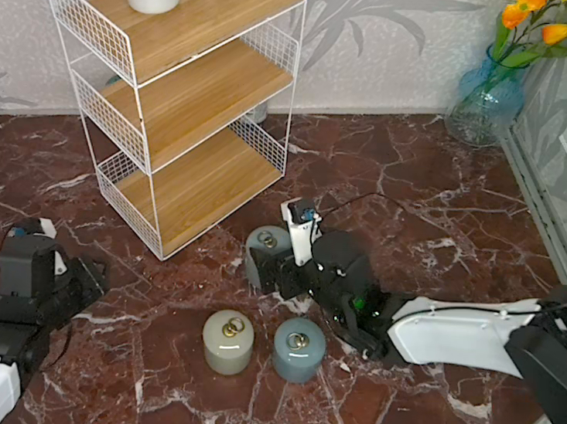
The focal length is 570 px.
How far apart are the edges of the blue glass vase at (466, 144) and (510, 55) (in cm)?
19.9
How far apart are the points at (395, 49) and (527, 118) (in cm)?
34.7
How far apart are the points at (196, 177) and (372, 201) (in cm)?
34.2
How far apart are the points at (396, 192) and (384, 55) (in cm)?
28.7
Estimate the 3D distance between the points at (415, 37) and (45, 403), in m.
0.940
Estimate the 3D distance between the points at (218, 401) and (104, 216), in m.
0.393
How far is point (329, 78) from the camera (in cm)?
121.9
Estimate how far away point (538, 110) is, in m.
1.196
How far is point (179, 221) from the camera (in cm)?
104.2
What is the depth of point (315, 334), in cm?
82.7
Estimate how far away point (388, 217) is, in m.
1.064
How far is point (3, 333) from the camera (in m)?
0.601
